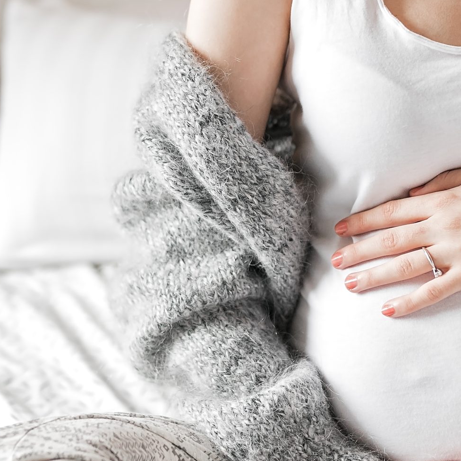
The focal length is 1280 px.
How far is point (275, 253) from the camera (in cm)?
108.5
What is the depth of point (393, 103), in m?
1.027
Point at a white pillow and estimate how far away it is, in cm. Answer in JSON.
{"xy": [63, 133], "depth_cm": 169.2}
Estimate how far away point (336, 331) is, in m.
1.083
